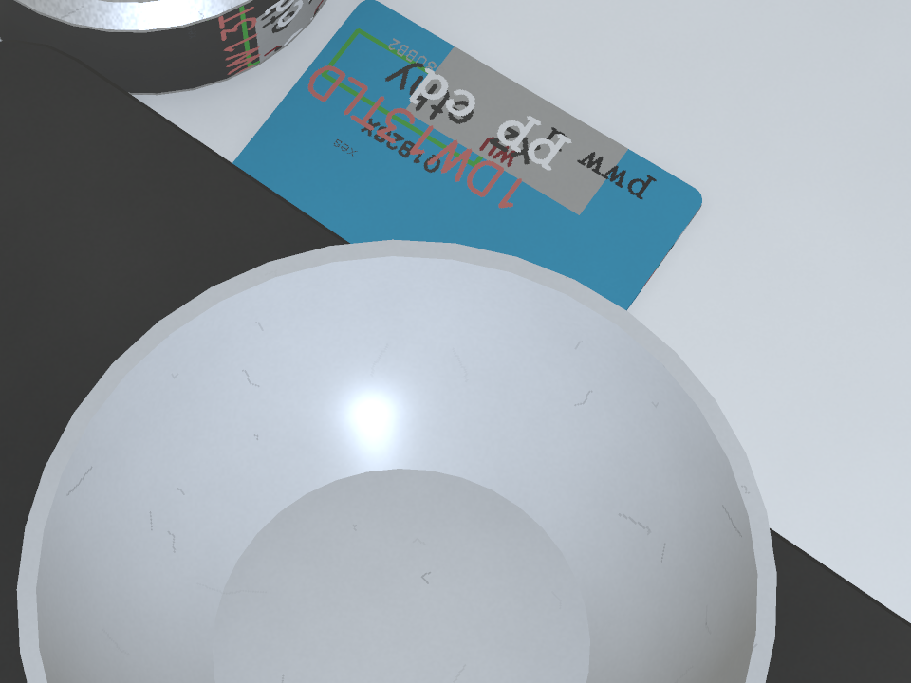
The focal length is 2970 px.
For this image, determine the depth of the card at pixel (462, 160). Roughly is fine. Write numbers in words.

Six hundred sixteen millimetres

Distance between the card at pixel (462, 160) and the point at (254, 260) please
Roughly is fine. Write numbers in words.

One hundred one millimetres

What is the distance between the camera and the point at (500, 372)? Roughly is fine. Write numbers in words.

Four hundred ninety-seven millimetres

